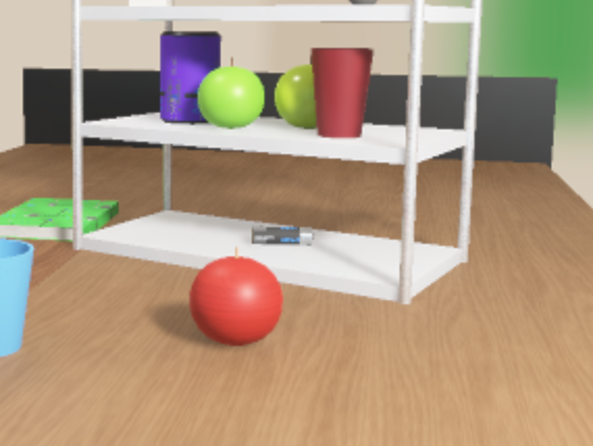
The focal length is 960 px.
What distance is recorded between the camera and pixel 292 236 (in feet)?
3.751

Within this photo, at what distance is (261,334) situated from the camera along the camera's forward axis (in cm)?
82.0

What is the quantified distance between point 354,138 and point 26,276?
1.339 ft

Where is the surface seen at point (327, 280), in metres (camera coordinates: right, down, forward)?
(0.031, 0.059, 1.024)

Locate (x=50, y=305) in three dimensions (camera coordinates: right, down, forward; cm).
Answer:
(-23.9, 8.1, 92.6)

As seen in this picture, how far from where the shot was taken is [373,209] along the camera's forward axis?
1477mm

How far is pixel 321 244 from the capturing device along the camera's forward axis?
1162mm

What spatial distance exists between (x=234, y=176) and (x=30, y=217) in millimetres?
567

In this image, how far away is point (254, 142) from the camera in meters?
1.032

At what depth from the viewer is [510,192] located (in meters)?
1.663

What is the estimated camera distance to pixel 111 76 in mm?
2082

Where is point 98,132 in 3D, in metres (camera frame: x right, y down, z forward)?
(-0.232, -0.106, 1.117)

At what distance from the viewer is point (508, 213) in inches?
58.26

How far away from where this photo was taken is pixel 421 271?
41.51 inches
